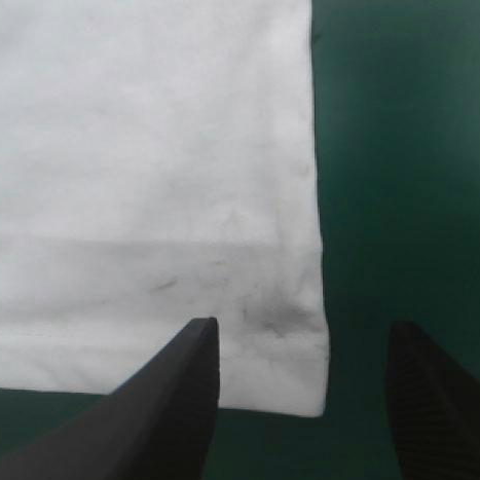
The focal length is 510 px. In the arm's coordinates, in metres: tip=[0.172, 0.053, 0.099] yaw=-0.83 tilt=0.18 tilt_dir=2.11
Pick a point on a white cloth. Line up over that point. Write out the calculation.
White cloth: at (144, 184)
Going straight down, the gripper lands at: (317, 308)
Gap right in the image ≈ -0.049 m
Gap up in the image ≈ 0.034 m
Image right, in the arm's axes = (cos(yaw), sin(yaw)) = (cos(-0.83), sin(-0.83)) = (0.675, -0.738)
Image up, in the arm's axes = (-sin(yaw), cos(yaw)) = (0.738, 0.675)
Move = gap right × image right + gap up × image up = -0.049 × (0.675, -0.738) + 0.034 × (0.738, 0.675) = (-0.008, 0.059) m
New position = tip + move = (0.172, 0.053) + (-0.008, 0.059) = (0.164, 0.112) m
Length of the move = √((-0.008)² + 0.059²) = 0.060 m
Already lined up (within 0.02 m)? 0.060 ≥ 0.02, so no
